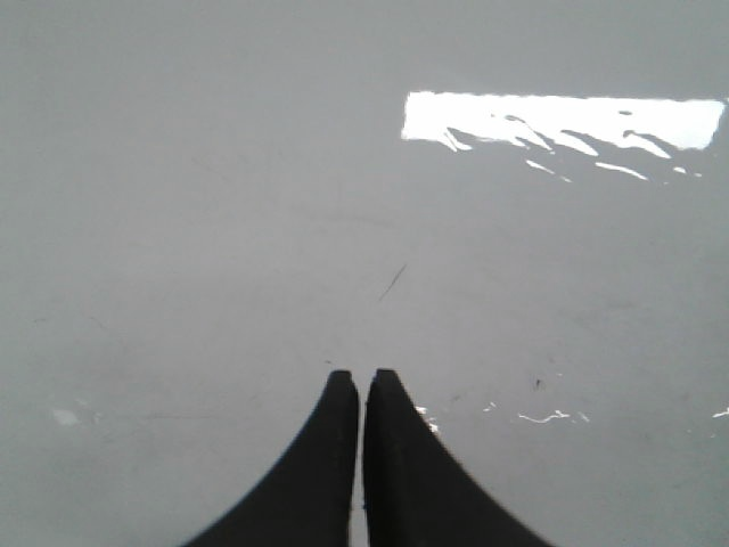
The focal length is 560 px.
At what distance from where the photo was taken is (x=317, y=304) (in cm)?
22.1

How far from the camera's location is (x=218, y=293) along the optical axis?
0.22 meters

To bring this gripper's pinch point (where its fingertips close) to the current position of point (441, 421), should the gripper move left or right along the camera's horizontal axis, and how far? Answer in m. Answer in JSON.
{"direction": "right", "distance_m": 0.029}

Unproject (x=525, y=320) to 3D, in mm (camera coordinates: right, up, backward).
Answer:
(63, -27, -221)

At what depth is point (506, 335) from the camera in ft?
0.72

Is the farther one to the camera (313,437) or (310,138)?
(310,138)

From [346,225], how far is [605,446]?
0.13 m

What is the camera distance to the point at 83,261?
0.725ft

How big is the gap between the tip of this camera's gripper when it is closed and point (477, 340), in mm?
112

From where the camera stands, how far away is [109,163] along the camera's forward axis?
22.9 centimetres

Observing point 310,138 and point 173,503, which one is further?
point 310,138

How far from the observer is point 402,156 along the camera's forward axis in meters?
0.23

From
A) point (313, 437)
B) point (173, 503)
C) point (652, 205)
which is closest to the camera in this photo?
point (313, 437)

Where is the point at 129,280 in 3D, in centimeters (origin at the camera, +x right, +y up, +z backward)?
(-9.2, -1.2, -22.0)

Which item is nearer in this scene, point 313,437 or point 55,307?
point 313,437

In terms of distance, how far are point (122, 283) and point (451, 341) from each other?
0.13 m

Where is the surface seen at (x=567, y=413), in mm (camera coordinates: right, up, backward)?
(77, -62, -215)

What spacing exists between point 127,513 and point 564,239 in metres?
0.20

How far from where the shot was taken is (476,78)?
0.24 meters

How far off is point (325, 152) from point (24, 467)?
163 millimetres

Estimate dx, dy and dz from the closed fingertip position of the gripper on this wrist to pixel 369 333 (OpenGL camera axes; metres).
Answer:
(0.002, 0.001, -0.103)

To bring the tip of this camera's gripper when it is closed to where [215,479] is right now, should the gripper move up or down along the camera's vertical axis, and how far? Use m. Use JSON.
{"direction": "down", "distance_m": 0.051}

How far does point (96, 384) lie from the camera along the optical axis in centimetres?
21.3

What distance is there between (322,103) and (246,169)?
4.3cm

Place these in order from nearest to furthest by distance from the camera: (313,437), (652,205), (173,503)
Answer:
(313,437)
(173,503)
(652,205)

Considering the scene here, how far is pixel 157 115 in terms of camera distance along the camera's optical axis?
23.4 cm

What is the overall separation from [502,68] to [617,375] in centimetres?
13.4
